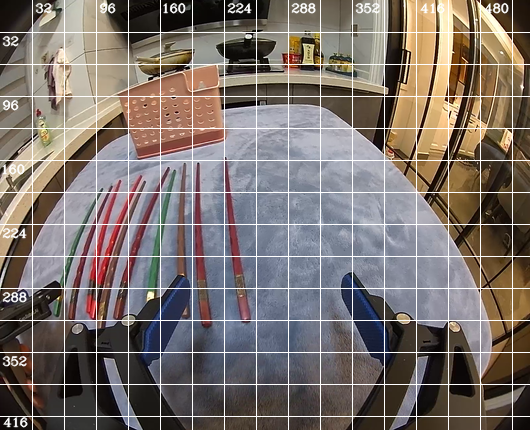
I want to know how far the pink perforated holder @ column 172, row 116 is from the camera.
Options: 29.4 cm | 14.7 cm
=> 29.4 cm
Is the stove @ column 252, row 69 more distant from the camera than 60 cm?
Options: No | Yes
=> Yes
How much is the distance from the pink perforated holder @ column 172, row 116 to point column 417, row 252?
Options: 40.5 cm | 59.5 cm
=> 40.5 cm
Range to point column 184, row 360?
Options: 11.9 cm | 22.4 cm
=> 11.9 cm
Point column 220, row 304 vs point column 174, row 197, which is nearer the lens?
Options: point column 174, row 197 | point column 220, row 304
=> point column 220, row 304
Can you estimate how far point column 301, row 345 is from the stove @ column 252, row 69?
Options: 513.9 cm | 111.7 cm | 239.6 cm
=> 111.7 cm
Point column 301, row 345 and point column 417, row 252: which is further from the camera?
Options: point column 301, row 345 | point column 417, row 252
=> point column 417, row 252
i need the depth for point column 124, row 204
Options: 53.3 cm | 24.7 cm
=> 24.7 cm
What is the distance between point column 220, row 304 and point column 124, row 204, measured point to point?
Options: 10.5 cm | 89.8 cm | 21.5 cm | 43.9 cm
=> 21.5 cm
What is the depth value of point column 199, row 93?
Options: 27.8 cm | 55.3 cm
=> 27.8 cm
